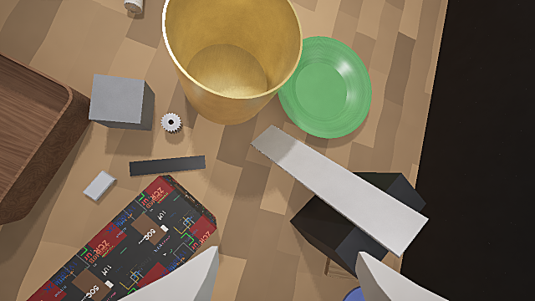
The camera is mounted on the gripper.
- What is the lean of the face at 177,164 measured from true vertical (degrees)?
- Approximately 90°
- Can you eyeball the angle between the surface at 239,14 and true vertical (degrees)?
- Approximately 1°
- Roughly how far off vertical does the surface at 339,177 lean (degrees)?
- Approximately 43°
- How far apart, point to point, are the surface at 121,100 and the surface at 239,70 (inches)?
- Approximately 6.2 inches
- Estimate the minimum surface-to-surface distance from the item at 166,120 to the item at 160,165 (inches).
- Approximately 1.3 inches
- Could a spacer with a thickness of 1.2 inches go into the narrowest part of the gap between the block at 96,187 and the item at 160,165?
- No
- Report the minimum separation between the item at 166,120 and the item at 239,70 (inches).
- Approximately 0.9 inches
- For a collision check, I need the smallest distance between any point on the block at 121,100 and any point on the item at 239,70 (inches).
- Approximately 1.4 inches
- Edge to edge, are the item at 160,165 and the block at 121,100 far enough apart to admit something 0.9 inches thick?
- Yes
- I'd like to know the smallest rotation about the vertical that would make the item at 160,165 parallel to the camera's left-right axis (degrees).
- Approximately 6°
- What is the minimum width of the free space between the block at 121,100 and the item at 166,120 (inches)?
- Approximately 0.6 inches
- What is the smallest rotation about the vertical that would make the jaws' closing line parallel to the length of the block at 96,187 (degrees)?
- Approximately 56°
